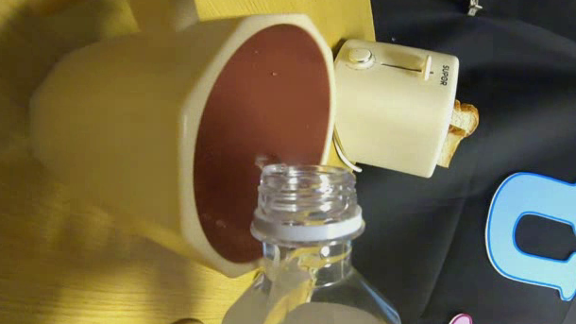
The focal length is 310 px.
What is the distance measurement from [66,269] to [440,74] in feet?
1.28

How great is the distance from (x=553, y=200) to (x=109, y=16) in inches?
32.66

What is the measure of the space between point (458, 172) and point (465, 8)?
61.9 cm

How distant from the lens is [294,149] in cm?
12.9

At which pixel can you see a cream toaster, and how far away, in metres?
(396, 106), 0.330 metres

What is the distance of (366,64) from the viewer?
0.35 metres

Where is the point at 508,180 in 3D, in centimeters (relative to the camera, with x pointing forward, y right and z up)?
(57.9, 50.2, -3.2)

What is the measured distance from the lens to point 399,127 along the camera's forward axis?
0.35 m

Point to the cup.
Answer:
(180,134)

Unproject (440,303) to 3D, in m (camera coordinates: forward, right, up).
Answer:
(0.519, 0.314, -0.330)

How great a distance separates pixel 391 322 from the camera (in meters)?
0.09

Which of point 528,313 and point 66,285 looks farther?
point 528,313

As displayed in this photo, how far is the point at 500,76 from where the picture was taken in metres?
0.69

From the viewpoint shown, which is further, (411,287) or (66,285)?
(411,287)

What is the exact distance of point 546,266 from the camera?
46.8 centimetres

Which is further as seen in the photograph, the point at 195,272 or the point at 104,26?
the point at 195,272

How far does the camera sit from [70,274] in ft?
0.39

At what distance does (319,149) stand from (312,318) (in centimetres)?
7.6

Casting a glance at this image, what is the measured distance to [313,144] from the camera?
127mm
